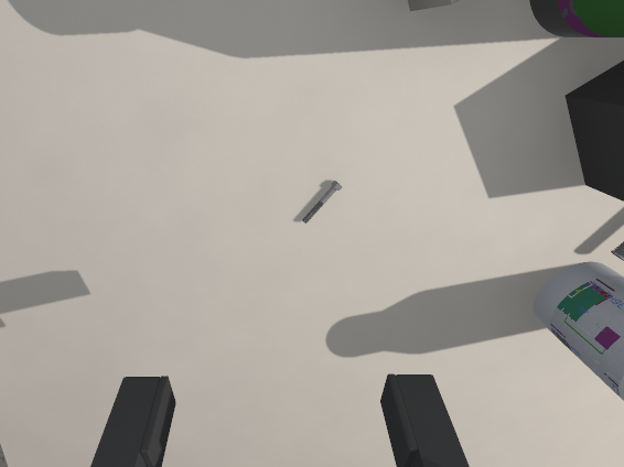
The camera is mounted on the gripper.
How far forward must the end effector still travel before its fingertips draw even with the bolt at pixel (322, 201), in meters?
0.092 meters.

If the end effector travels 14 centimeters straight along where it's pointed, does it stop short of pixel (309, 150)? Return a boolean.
False

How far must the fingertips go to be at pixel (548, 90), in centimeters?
17.2 centimeters.

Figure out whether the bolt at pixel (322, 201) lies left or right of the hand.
Right.

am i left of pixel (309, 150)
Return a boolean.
True

